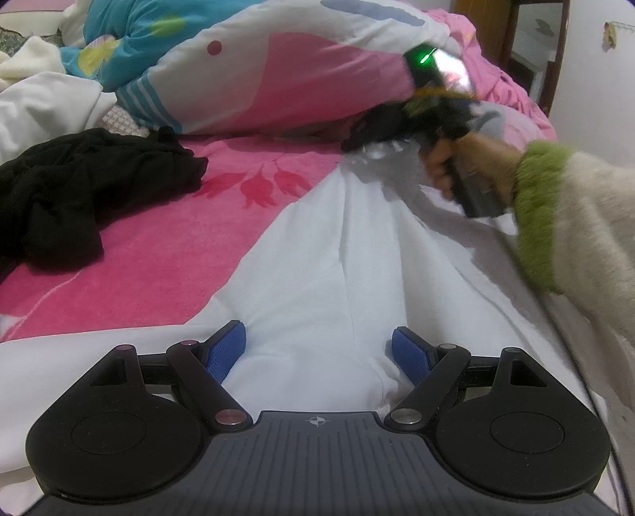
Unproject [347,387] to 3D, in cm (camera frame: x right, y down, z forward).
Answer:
(1.2, 5.3, 11.5)

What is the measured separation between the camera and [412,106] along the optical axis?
0.242 meters

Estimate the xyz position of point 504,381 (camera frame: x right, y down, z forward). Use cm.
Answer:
(5.3, 3.5, 6.8)

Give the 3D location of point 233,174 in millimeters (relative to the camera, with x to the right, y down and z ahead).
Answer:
(-92, -94, 307)

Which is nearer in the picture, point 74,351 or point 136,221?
point 74,351

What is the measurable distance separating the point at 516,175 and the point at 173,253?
0.888ft

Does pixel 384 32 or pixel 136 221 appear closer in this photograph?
pixel 136 221

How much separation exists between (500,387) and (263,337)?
0.330 ft

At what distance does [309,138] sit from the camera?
44.3 centimetres

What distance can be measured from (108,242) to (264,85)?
279mm

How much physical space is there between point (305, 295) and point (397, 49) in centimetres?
39.6

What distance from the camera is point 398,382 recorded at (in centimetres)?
12.2

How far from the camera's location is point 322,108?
15.27 inches

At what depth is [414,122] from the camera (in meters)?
0.255

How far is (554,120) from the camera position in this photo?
4.286 ft

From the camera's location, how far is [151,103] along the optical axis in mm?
333

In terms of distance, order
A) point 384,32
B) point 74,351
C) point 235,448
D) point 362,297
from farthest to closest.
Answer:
point 384,32, point 362,297, point 74,351, point 235,448

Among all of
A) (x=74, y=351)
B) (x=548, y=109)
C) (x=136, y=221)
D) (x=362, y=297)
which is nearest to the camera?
(x=74, y=351)

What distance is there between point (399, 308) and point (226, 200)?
7.06 inches

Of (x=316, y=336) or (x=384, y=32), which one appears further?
(x=384, y=32)

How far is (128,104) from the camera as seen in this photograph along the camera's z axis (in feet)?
1.080

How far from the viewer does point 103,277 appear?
14.6 cm

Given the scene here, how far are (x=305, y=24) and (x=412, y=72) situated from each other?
159 millimetres
